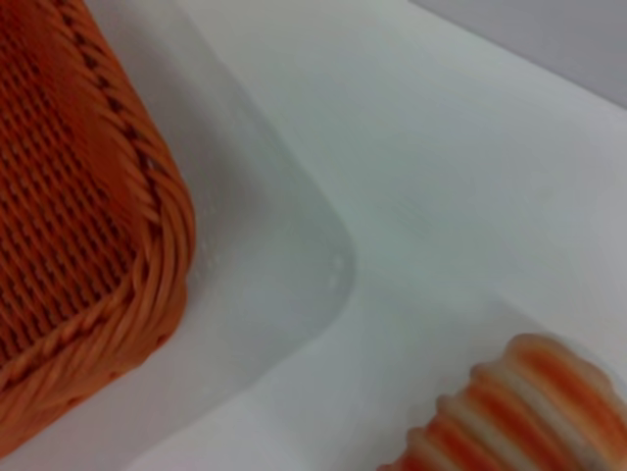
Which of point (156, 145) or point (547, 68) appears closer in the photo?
point (156, 145)

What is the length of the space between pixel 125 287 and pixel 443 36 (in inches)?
7.77

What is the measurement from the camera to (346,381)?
22.9 centimetres

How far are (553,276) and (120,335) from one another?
0.160 metres

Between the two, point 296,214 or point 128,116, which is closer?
point 128,116

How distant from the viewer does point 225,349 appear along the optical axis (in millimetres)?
244

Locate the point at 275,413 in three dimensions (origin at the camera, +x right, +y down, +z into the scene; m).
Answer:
(-0.017, 0.068, 0.230)

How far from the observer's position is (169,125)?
29.4 cm

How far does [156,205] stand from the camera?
170mm

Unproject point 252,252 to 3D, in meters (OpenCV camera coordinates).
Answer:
(-0.030, 0.007, 0.259)

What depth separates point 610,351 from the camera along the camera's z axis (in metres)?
0.216

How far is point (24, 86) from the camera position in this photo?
308 mm

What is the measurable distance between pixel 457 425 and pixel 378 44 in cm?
17.9

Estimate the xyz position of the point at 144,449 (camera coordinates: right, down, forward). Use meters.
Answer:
(-0.069, 0.083, 0.235)

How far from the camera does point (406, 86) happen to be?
276 millimetres

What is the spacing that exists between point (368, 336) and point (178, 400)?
81 millimetres

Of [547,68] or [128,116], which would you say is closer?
[128,116]

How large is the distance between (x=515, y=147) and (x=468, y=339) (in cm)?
8.6

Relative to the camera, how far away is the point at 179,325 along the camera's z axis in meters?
0.252

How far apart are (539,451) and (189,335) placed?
0.140 meters

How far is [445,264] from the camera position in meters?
0.240
